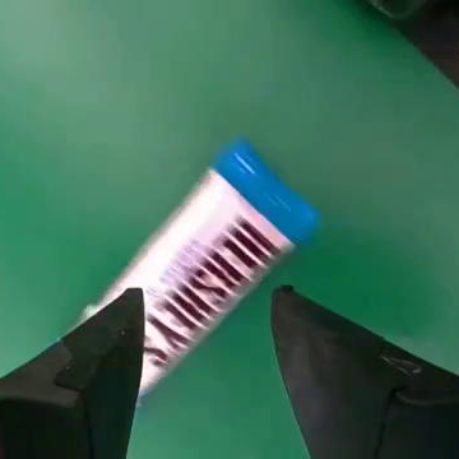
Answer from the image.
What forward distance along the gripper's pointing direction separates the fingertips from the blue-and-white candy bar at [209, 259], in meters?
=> around 0.012 m
